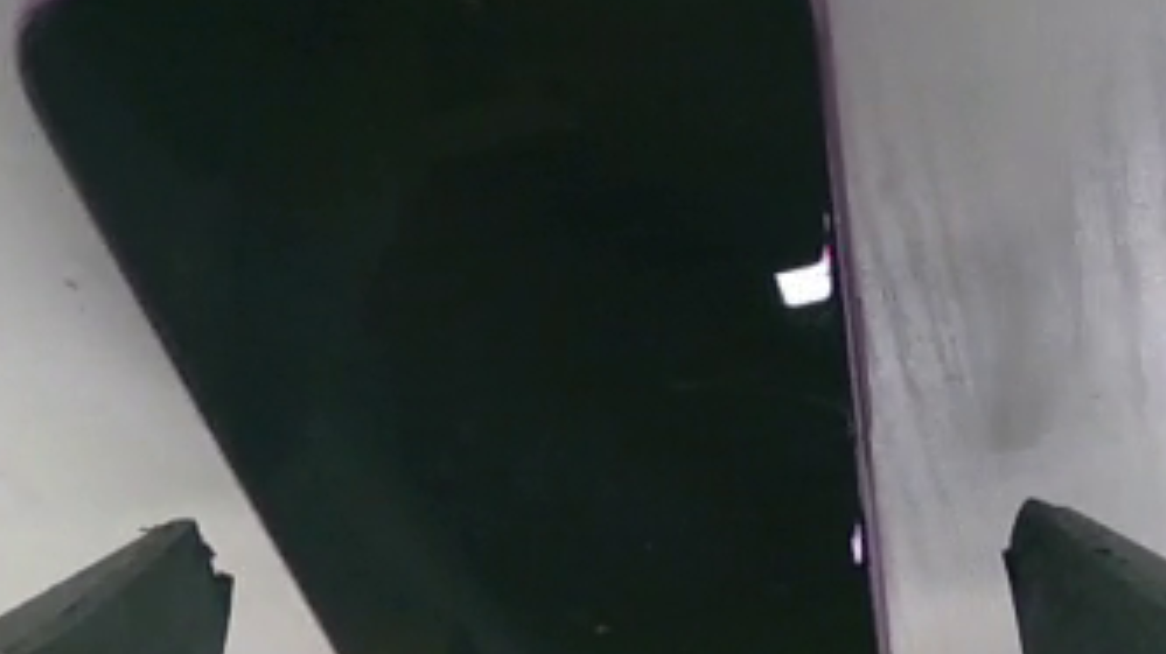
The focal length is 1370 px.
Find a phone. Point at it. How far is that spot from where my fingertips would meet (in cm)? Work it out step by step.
Where the fingertips would meet: at (614, 537), depth ≈ 14.9 cm
Phone: at (502, 340), depth ≈ 14.1 cm
Forward = object depth - fingertip depth = 14.1 - 14.9 = -0.8 cm
Right of the fingertips ≈ -1.2 cm
Down from the fingertips ≈ -2.1 cm
Total distance = √(forward² + right² + down²) = √((-0.8)² + (-1.2)² + (-2.1)²) = 2.5 cm
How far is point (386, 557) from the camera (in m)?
0.167
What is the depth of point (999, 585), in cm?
17.2
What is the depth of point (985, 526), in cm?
16.5
